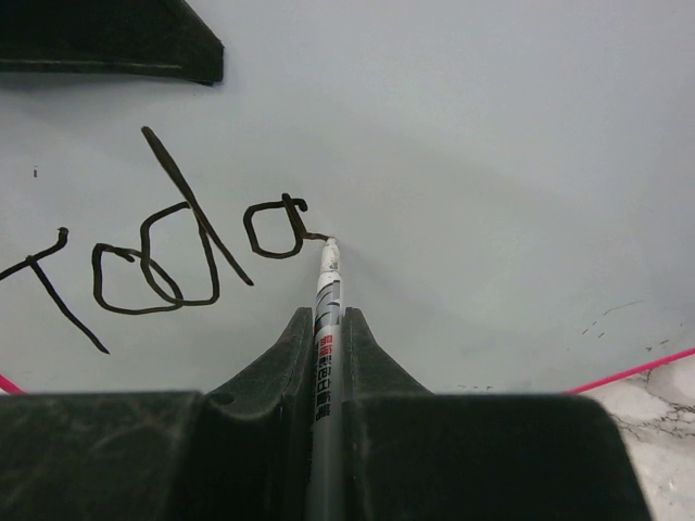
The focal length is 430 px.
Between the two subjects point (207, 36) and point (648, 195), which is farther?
point (648, 195)

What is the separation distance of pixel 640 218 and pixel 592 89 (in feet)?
0.268

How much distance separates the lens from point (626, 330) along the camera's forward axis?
0.265m

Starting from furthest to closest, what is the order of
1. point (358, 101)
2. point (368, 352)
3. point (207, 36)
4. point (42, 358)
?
point (42, 358), point (358, 101), point (207, 36), point (368, 352)

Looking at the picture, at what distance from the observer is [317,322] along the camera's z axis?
13.4cm

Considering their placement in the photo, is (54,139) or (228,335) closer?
(54,139)

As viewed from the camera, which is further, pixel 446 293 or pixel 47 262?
pixel 446 293

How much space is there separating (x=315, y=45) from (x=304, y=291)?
0.105 meters

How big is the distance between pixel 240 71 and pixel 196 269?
84 millimetres

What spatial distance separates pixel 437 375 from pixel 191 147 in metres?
0.186

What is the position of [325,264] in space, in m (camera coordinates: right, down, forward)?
(-0.010, 0.001, 0.168)

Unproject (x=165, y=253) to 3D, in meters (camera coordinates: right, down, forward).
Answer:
(-0.076, -0.004, 0.176)

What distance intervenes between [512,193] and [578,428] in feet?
0.556

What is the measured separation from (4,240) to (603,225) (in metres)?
0.262

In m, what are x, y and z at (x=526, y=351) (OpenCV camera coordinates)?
(0.108, 0.054, 0.260)

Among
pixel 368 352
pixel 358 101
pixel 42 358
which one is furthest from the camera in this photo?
pixel 42 358

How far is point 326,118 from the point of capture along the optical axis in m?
0.155

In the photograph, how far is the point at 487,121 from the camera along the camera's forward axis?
167 millimetres

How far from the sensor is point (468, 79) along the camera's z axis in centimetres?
15.6

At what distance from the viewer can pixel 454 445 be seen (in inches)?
1.34

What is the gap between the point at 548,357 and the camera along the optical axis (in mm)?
268

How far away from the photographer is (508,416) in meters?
0.036

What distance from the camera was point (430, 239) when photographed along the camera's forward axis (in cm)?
19.6
